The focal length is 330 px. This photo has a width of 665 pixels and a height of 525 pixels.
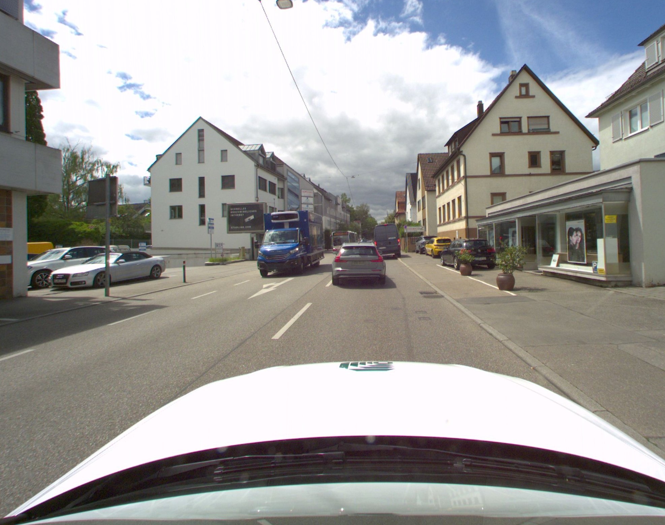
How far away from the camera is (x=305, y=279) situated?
13.1m

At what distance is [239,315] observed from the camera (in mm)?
7117

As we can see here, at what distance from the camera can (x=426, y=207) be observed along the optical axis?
38034 mm

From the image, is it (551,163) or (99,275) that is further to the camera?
(551,163)

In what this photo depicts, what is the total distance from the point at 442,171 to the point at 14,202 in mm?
27447

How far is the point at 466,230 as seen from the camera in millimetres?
22352

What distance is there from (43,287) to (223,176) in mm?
26732

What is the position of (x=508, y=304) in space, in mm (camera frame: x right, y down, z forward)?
(3852, 908, 6877)

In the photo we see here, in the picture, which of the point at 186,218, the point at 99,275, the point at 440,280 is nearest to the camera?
the point at 440,280

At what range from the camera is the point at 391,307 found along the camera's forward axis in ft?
24.3

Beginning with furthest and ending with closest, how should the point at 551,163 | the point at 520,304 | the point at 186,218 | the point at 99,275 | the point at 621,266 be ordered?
the point at 186,218 → the point at 551,163 → the point at 99,275 → the point at 621,266 → the point at 520,304

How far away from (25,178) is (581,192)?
57.4ft

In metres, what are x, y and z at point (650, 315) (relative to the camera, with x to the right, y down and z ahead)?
(5.58, 0.92, 5.32)

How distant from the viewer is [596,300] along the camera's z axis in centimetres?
661

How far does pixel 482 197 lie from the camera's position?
72.5ft

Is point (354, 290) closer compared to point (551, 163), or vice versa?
point (354, 290)

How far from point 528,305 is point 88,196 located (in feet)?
45.4

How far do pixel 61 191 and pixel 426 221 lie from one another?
111 ft

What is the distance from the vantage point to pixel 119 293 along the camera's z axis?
11.6m

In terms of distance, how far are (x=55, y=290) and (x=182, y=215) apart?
34506 mm

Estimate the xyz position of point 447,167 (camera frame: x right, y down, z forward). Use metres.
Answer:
(10.06, -8.14, 27.10)

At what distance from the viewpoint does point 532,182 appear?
21.6 m

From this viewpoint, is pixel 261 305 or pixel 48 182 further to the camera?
pixel 48 182
